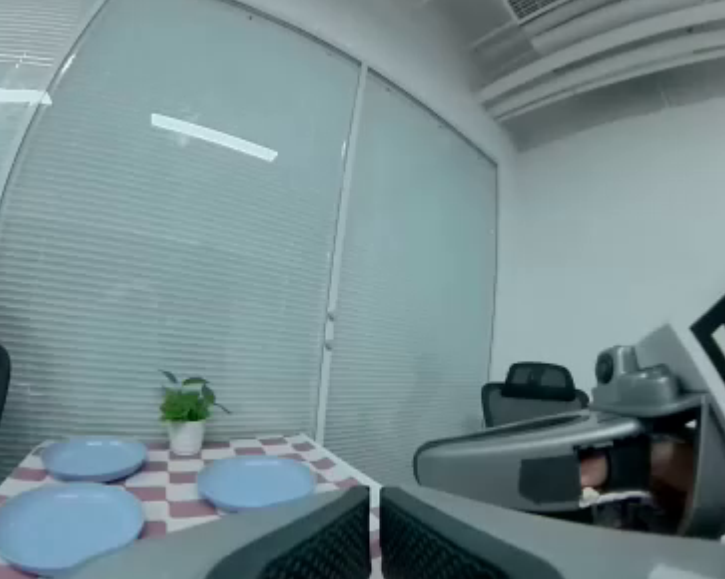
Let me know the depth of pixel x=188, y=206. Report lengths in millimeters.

876

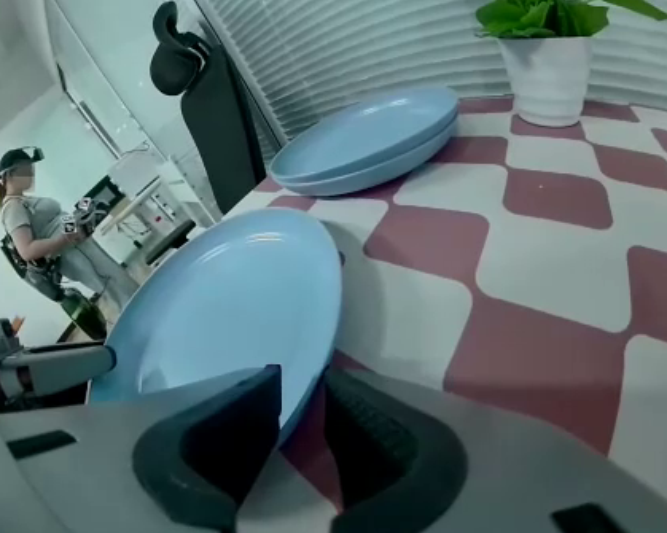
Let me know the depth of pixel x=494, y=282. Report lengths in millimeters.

131

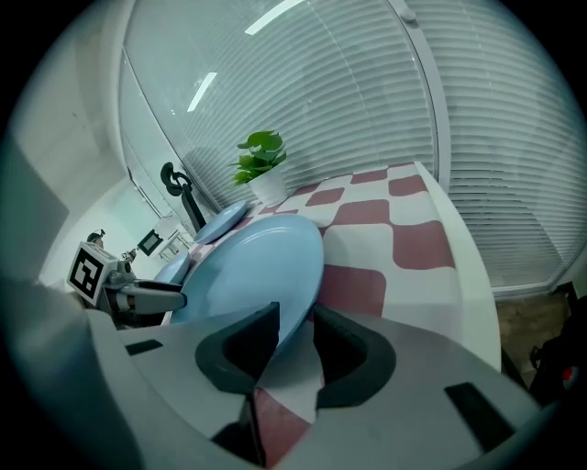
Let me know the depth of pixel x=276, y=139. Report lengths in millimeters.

327

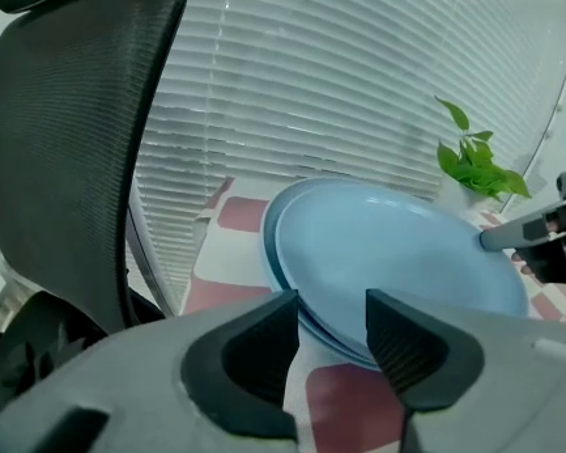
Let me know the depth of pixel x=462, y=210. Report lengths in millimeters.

244

